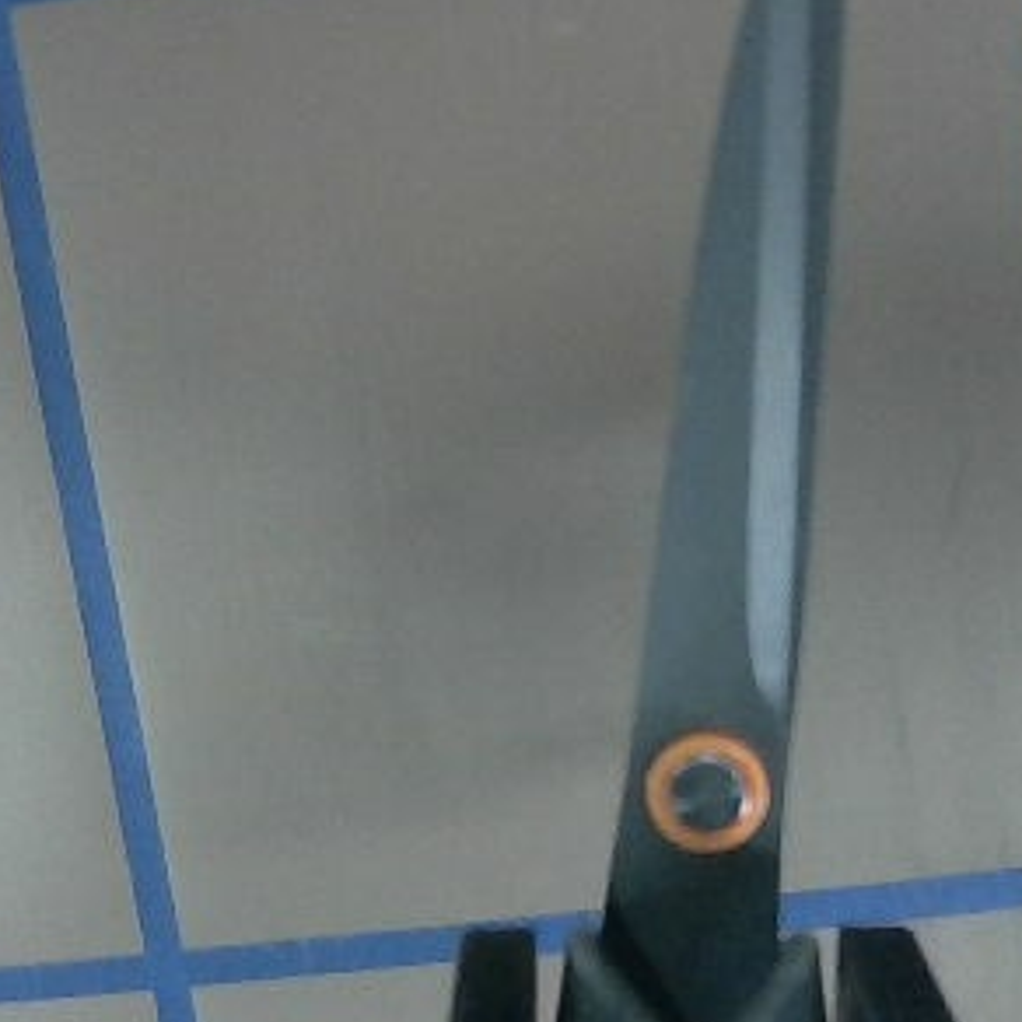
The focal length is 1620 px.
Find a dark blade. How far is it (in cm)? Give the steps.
Pixel: (694, 862)
Edges: (675, 422), (811, 433)
Size in pixels = sqrt((811 - 675)^2 + (433 - 422)^2) = 136 px
Actual size ≈ 1.2 cm
Depth = focal length * actual size / size in pixels = 1620 * 1.2 / 136 = 14.3 cm
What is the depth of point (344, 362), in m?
0.383
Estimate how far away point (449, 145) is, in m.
0.374
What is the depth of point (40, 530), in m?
0.396
